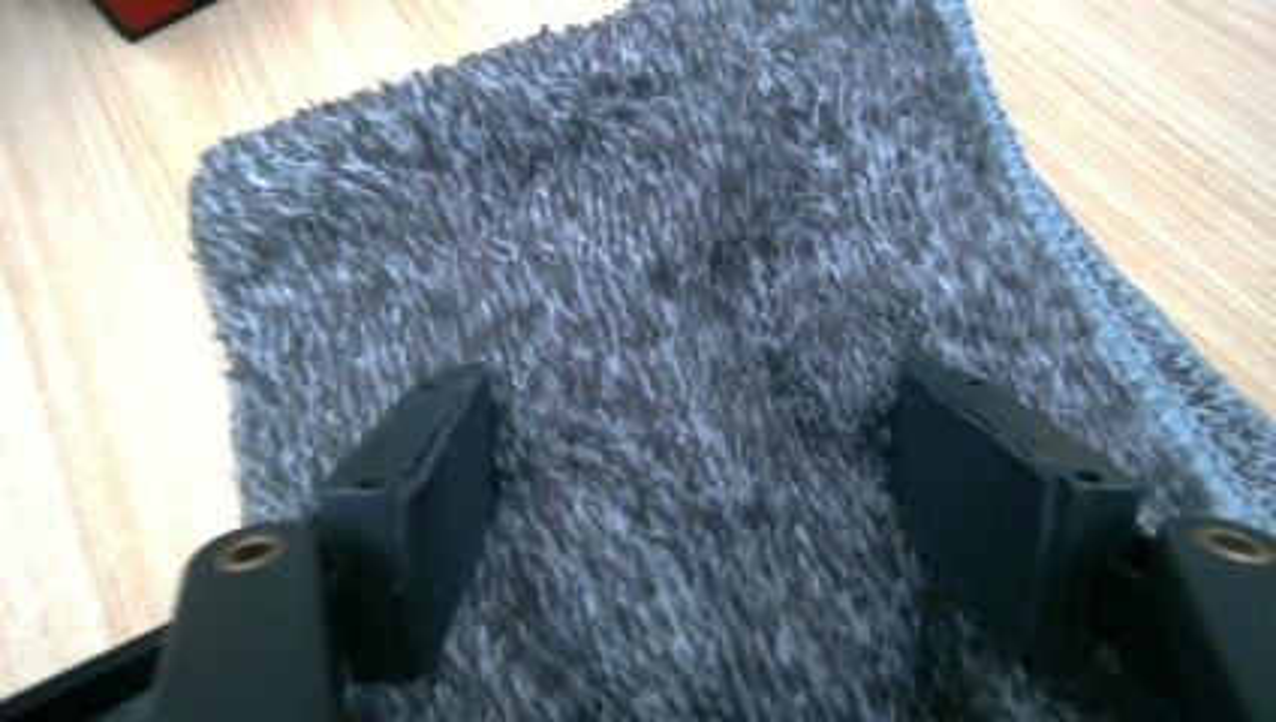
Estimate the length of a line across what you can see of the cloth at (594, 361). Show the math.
Real size ≈ 14.9 cm
Edge pixels: (230, 361), (1202, 361)
Size in the image = 1202 - 230 = 972 px
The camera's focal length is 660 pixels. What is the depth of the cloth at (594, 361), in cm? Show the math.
Distance from the camera = focal length · real size / size in the image = 660 · 14.9 / 972 = 10.1 cm
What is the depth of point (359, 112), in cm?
11.6
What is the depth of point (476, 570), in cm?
8.5
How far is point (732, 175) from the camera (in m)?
0.114
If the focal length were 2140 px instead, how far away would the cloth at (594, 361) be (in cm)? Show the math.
Distance from the camera = focal length · real size / size in the image = 2140 · 14.9 / 972 = 32.8 cm
